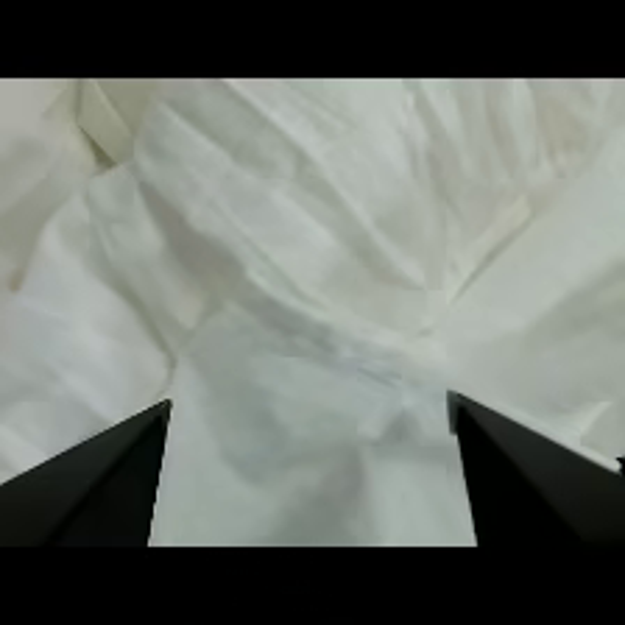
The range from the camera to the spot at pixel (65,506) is 0.081 meters.
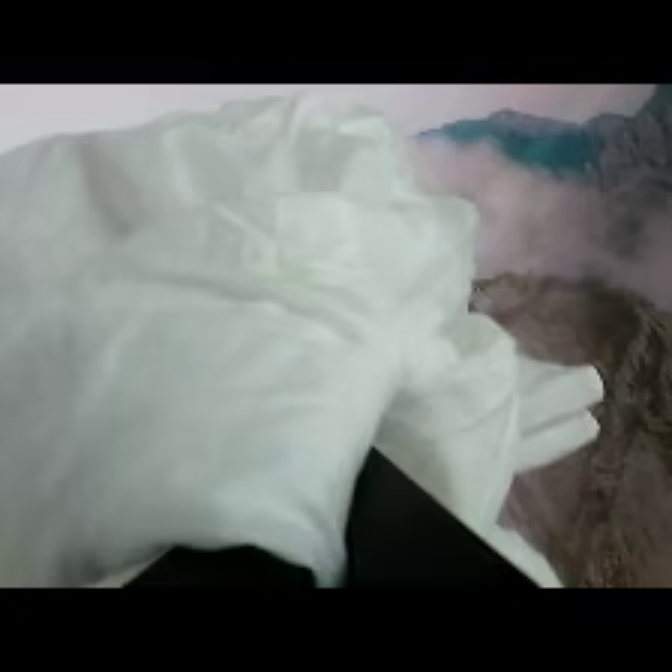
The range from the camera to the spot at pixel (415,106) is 0.542 meters.
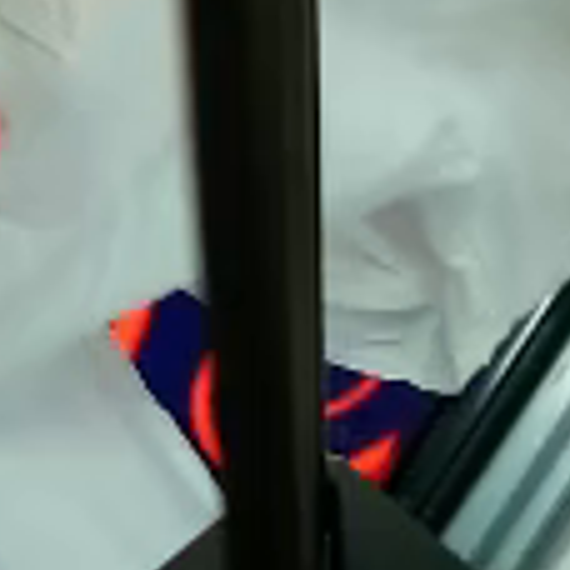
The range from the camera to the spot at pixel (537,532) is 0.446 meters.
